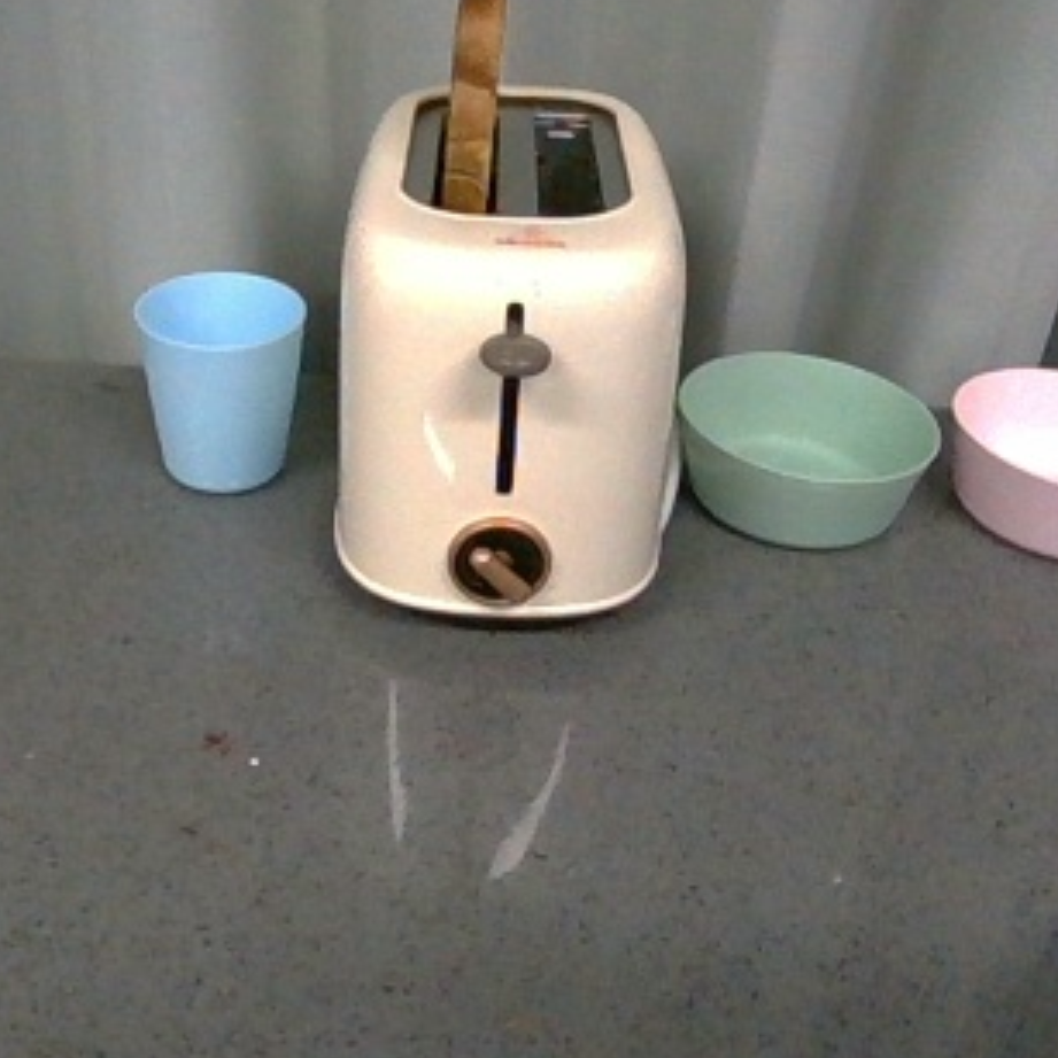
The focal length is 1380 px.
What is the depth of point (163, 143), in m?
0.672
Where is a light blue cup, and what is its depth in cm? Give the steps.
Pixel: (208, 435)
Endpoints: (220, 273), (220, 491)
Size in pixels = 491 - 273 = 218 px
True size: about 10.6 cm
Distance from the camera = focal length * true size / size in pixels = 1380 * 10.6 / 218 = 67.1 cm
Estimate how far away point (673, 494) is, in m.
0.652
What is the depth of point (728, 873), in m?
0.457
